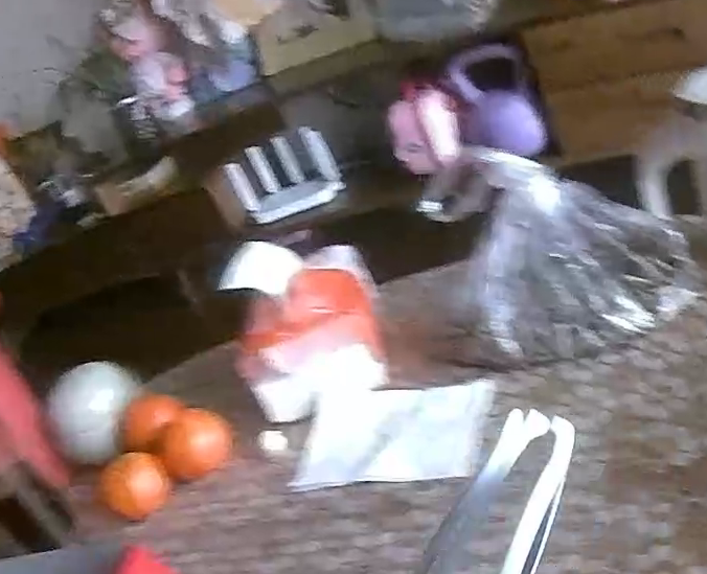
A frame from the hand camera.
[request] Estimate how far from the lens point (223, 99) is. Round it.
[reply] about 7 ft
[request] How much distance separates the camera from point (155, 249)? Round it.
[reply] about 7 ft
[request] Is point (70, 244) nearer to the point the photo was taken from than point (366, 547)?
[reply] no
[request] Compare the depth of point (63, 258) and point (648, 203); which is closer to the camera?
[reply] point (648, 203)
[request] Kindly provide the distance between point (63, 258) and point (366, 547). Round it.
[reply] about 6 ft
